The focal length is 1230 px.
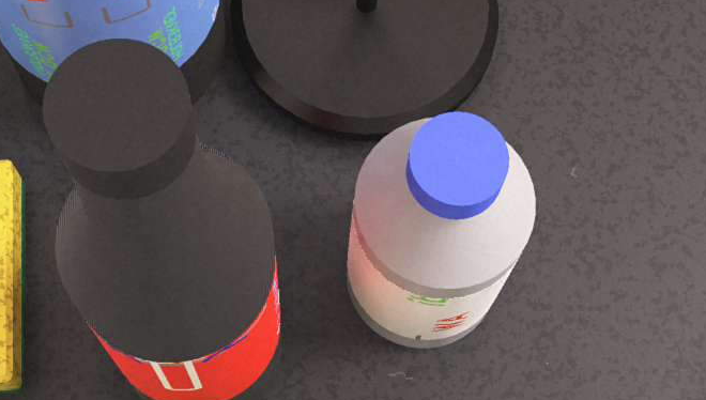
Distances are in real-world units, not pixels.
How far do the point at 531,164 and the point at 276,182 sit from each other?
0.104m

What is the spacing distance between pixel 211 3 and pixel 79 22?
0.065 meters

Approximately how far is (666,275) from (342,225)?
0.429 feet

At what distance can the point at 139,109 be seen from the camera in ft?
0.830

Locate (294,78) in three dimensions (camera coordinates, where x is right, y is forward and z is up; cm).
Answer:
(-2.3, 49.0, 4.9)

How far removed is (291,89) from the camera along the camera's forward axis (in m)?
0.488

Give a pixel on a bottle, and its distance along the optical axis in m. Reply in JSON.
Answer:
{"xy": [436, 228], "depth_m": 0.377}

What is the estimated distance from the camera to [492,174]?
0.363 m

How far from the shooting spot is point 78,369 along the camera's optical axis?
1.531ft

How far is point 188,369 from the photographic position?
1.193ft

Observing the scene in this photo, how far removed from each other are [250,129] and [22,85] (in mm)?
95

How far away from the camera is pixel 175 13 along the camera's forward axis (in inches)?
16.93

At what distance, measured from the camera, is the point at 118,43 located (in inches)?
10.14

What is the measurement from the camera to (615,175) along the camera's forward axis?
501 millimetres

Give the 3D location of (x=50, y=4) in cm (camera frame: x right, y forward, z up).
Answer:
(-9.7, 39.5, 6.3)
